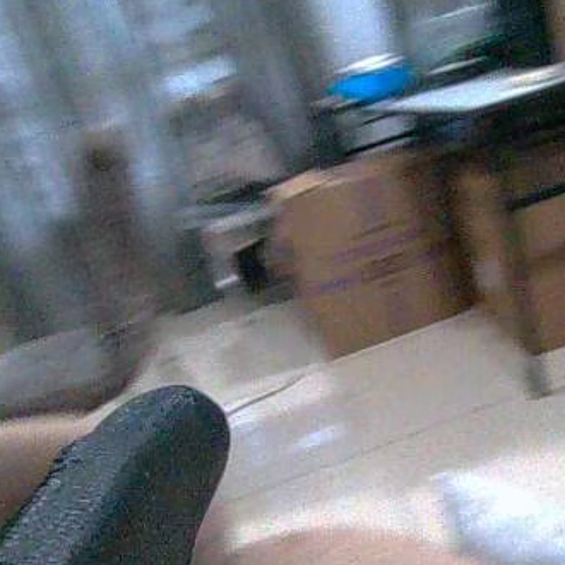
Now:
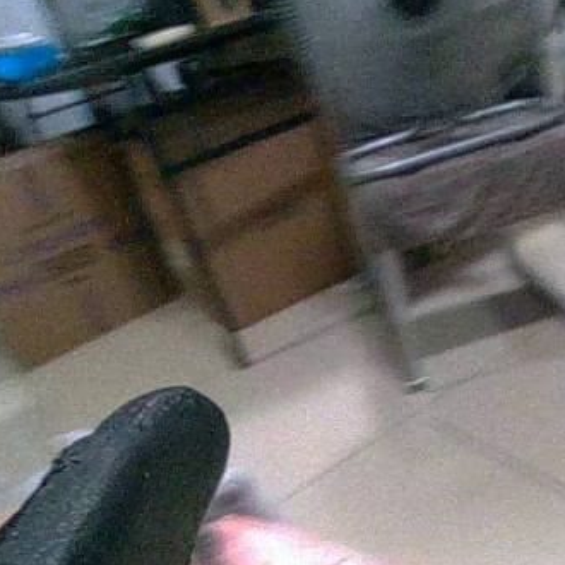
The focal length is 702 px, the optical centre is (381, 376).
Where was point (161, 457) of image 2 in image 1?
on the gripper
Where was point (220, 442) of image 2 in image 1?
on the gripper
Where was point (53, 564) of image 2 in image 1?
on the gripper
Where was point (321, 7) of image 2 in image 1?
out of view
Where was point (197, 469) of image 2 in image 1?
on the gripper
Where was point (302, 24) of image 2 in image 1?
out of view
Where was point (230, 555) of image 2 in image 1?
out of view
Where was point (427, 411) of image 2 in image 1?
out of view
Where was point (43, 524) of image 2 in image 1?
on the gripper
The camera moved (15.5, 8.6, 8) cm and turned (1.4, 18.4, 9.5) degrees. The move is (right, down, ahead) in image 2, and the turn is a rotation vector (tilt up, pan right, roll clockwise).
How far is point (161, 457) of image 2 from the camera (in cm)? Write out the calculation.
In image 1: it moves with the camera, so can't triangulate
Depth by eye ≈ 8.1 cm
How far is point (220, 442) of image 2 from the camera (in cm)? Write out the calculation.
In image 1: it moves with the camera, so can't triangulate
Depth by eye ≈ 10.3 cm
